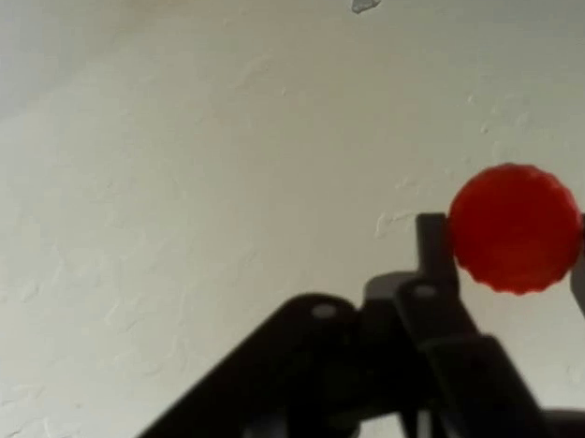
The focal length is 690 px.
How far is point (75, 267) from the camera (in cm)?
37.1
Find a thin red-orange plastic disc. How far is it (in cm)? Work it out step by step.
Position in the image: (515, 223)
Edges: (448, 228), (581, 228)
Size in the image = 581 − 448 = 133 px
Actual size ≈ 3.0 cm
Depth = focal length × actual size / size in the image = 690 × 3.0 / 133 = 15.6 cm
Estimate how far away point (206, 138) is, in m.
0.36
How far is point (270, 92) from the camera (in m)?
0.35
